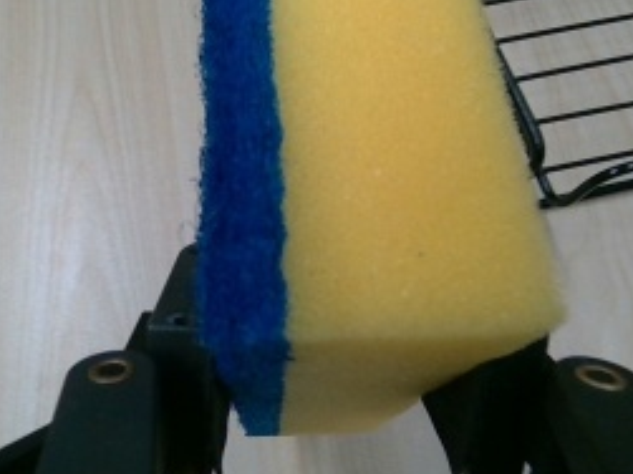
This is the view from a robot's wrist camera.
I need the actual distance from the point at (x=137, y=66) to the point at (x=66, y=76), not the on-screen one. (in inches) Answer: 1.2
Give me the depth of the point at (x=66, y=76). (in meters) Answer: 0.229
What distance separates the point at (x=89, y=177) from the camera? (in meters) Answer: 0.210
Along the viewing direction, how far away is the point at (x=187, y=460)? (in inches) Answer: 3.0
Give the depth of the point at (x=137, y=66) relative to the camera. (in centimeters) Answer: 23.4
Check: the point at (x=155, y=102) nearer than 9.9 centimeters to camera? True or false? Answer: False
